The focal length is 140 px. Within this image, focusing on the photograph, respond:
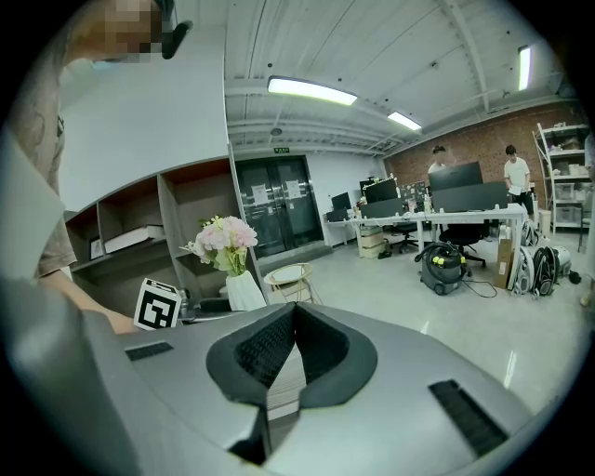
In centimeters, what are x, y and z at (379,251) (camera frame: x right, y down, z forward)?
(159.6, 29.8, 251.7)

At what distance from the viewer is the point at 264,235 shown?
3.290m

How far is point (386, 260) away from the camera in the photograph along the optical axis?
7.259ft

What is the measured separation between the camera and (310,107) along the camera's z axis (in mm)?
1904

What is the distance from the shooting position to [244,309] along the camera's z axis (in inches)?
8.70

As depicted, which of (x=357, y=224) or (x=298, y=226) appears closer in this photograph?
(x=357, y=224)

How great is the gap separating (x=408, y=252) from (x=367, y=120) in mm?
2894

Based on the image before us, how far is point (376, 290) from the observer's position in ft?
4.988

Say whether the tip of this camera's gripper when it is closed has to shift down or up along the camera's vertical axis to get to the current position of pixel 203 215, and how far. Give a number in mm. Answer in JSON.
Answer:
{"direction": "up", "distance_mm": 137}

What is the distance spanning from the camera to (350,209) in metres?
2.832

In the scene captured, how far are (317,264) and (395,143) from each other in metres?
4.303

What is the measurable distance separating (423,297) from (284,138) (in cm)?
365.3

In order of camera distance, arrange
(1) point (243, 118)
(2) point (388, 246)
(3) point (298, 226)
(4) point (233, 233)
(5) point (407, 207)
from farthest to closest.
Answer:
(3) point (298, 226) → (2) point (388, 246) → (1) point (243, 118) → (5) point (407, 207) → (4) point (233, 233)

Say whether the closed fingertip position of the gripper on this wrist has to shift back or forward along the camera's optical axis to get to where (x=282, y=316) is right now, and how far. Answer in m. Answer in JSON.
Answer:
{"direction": "back", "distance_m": 0.019}

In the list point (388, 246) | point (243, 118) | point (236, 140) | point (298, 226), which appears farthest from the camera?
point (298, 226)

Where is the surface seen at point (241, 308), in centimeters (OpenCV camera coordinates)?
(-9.9, 12.6, 22.0)

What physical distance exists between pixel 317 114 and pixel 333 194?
6.621 ft

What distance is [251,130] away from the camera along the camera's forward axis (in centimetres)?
208.8

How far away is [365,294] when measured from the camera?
1.522 m

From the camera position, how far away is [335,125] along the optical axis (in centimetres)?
242.2

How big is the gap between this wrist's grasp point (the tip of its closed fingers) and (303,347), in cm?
3.7

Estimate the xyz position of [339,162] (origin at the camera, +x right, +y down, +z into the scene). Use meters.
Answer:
(1.200, -2.137, 3.692)

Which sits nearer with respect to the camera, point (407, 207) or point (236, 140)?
point (407, 207)

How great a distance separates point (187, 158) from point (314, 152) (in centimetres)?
364.1

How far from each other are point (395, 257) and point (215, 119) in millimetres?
2874

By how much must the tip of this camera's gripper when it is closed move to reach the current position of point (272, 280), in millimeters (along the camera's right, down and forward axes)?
(-196, 300, 981)

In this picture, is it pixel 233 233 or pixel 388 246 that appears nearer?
pixel 233 233
